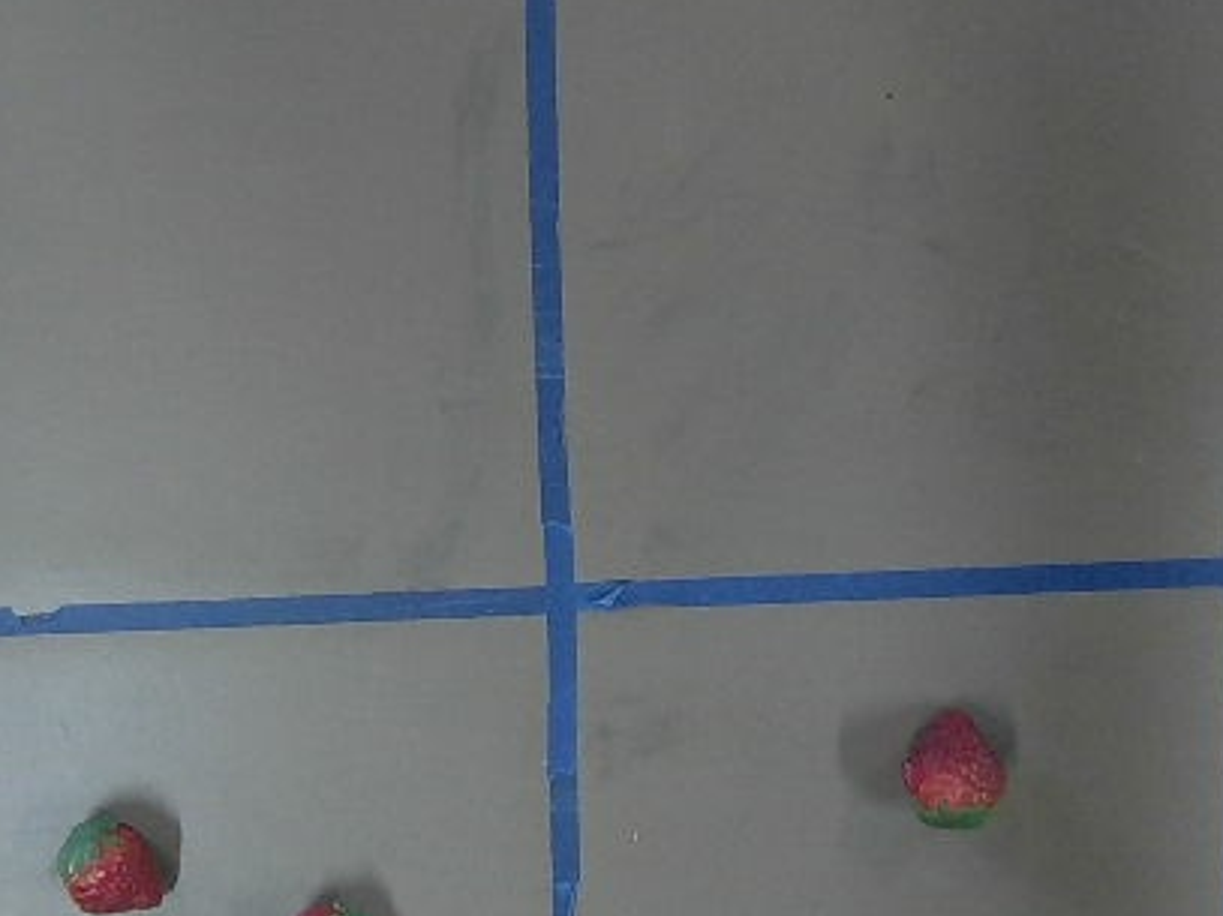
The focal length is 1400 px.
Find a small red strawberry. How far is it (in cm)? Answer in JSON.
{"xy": [957, 782], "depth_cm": 45.9}
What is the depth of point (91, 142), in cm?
46.5
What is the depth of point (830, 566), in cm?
47.9
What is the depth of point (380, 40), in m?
0.460
